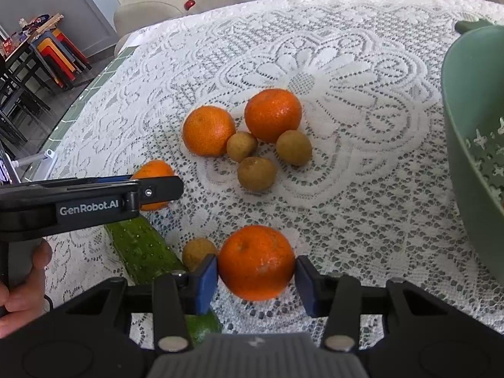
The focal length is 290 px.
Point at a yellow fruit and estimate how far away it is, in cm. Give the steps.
Pixel: (294, 146)
Opposite edges: (278, 139), (311, 156)
Span in the image = √((311 − 278)² + (156 − 139)²) = 37 px
Real span ≈ 2.7 cm
Distance = focal length × real span / span in the image = 290 × 2.7 / 37 = 21.2 cm
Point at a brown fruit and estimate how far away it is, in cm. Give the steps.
Pixel: (256, 172)
Opposite edges: (237, 174), (275, 174)
Span in the image = 275 − 237 = 38 px
Real span ≈ 2.8 cm
Distance = focal length × real span / span in the image = 290 × 2.8 / 38 = 21.4 cm
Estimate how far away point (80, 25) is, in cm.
181.2
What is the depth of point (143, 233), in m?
0.19
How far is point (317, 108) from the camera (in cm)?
24.3
